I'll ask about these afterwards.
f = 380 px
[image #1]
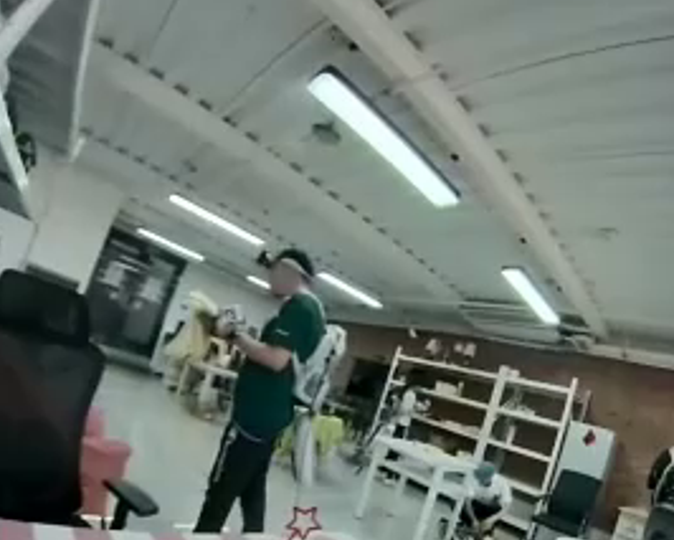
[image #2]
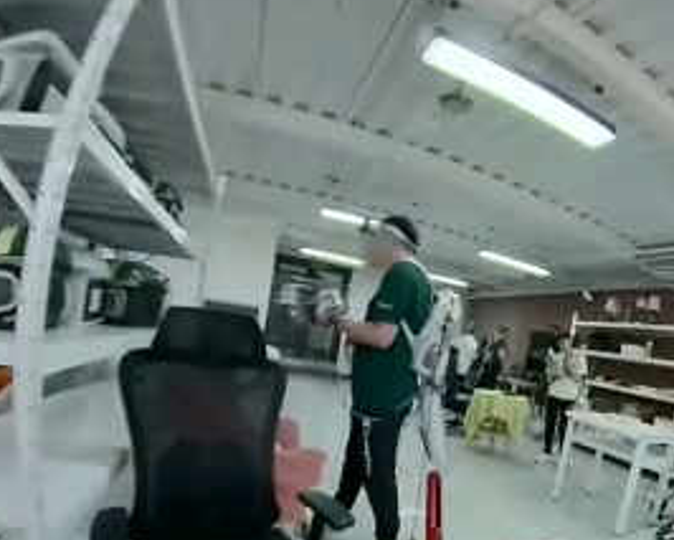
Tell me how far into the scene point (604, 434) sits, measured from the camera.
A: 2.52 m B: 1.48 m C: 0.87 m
A
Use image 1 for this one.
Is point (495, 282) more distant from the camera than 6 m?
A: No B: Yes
A
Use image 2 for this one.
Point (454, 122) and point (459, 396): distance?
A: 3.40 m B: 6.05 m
A
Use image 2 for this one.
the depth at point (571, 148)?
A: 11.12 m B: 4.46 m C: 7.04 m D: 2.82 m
D
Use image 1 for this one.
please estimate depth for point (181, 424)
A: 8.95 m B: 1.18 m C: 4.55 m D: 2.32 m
C
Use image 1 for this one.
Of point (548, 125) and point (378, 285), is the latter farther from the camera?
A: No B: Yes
B
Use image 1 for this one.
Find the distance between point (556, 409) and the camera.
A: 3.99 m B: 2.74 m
A
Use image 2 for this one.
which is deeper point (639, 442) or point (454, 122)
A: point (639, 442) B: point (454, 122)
B
